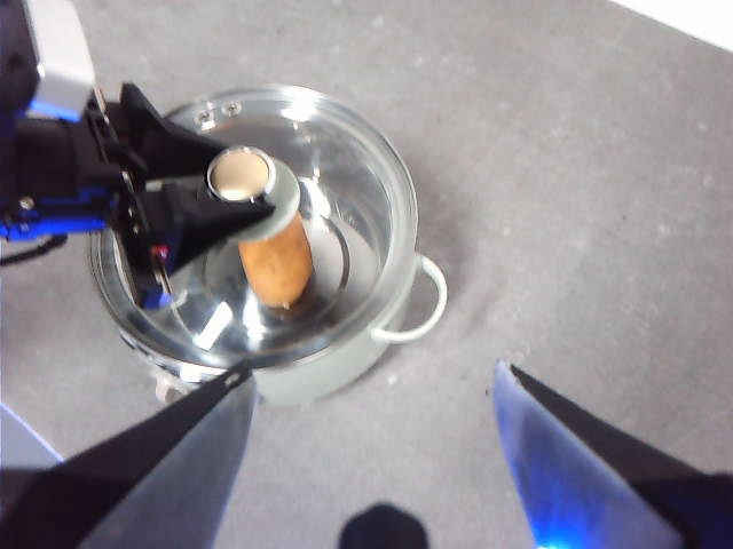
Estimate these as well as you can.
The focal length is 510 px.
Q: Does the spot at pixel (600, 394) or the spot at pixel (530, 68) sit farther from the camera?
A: spot at pixel (530, 68)
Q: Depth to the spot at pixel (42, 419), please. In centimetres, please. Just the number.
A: 45.7
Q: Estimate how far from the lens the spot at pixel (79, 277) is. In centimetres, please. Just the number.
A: 50.9
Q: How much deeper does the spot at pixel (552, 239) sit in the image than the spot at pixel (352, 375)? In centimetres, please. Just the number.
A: 9.6
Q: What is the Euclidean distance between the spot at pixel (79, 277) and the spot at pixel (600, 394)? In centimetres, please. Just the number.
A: 50.5
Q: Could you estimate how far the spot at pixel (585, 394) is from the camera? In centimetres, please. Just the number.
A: 46.5
